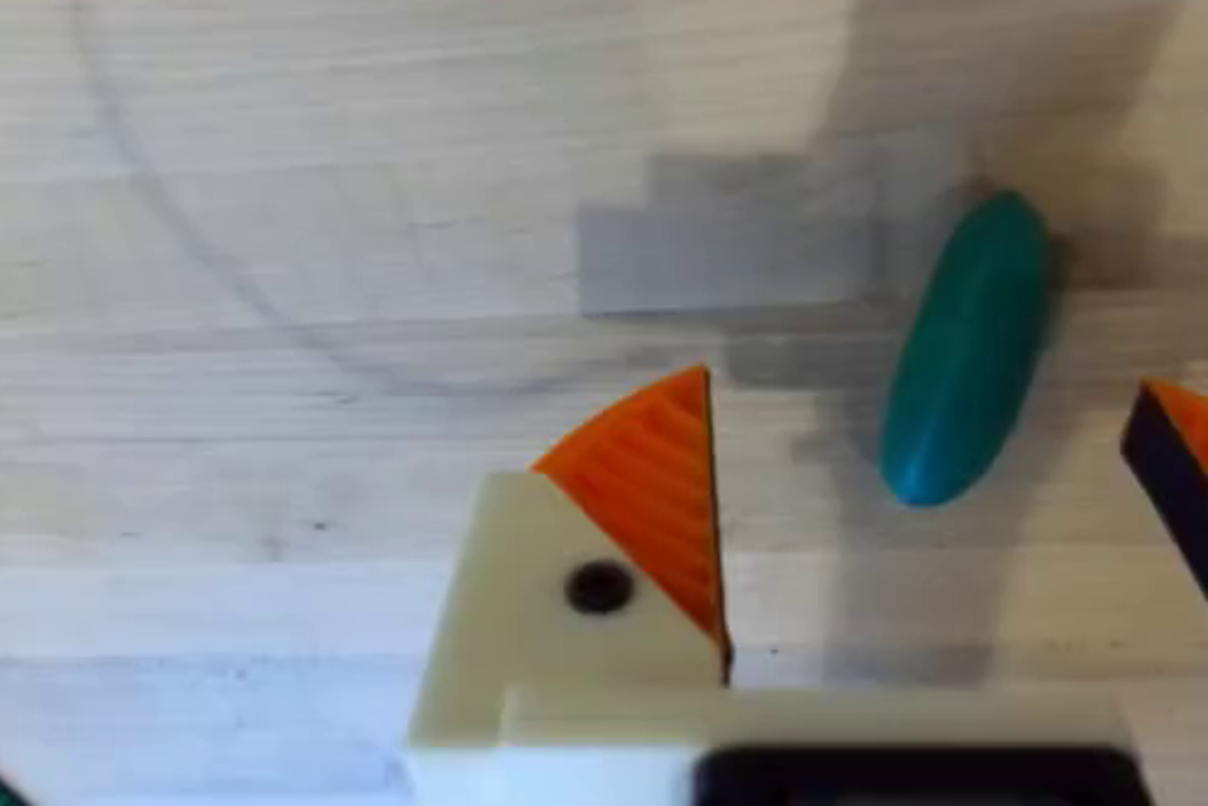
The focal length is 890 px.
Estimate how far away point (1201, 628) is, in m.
0.299
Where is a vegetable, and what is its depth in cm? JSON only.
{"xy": [970, 348], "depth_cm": 21.3}
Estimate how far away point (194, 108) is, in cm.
22.3
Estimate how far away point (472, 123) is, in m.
0.221
